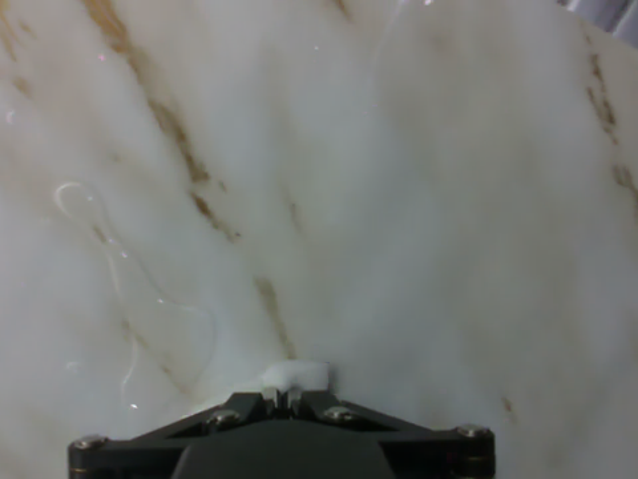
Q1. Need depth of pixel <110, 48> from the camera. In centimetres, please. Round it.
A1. 26cm

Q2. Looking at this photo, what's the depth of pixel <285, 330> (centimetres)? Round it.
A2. 27cm

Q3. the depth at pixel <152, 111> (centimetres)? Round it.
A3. 26cm

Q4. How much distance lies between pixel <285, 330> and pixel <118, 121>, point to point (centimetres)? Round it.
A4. 12cm

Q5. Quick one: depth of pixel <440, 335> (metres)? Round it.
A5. 0.27m

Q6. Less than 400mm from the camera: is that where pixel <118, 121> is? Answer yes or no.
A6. Yes

